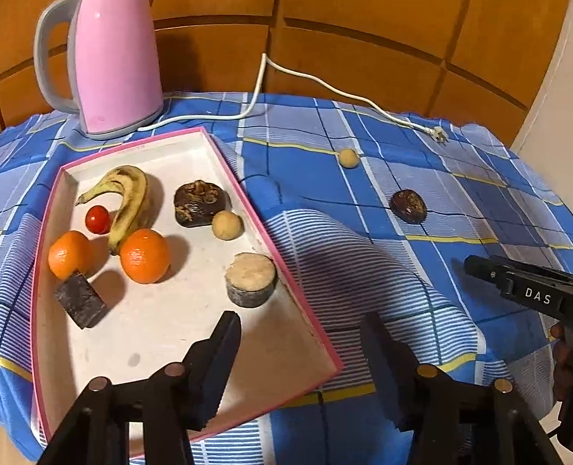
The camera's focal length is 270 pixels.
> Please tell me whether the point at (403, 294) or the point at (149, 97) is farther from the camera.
The point at (149, 97).
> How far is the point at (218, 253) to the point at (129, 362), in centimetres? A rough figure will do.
11 cm.
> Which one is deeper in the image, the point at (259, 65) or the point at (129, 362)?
The point at (259, 65).
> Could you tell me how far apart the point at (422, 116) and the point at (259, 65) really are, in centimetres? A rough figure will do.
40 cm.
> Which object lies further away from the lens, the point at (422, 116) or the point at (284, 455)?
The point at (422, 116).
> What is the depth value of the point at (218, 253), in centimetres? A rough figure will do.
21 cm.
